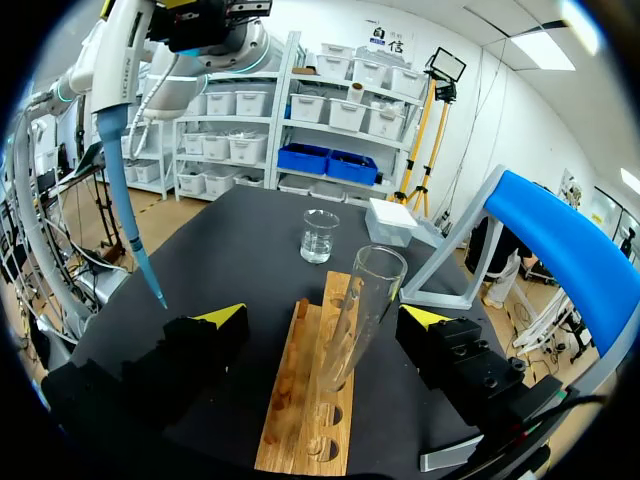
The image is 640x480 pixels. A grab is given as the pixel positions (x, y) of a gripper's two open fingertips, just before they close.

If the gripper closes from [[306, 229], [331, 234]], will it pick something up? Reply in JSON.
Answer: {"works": false, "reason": "too_narrow"}

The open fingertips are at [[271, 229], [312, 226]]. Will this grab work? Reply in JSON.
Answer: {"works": false, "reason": "finger_hits_object"}

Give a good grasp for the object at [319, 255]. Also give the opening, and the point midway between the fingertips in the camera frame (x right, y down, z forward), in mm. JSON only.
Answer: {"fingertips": [[296, 227], [341, 236]], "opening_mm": 84, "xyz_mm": [-10, -4, 386]}

